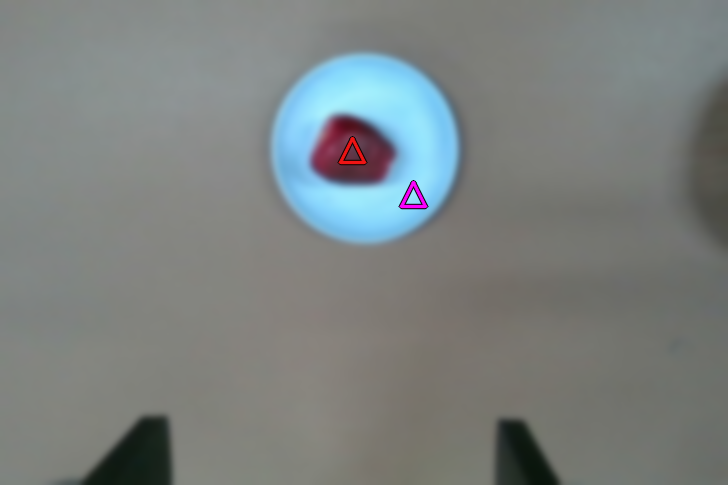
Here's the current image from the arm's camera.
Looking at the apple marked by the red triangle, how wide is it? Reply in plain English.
The width of the apple marked by the red triangle is 8.0 centimetres.

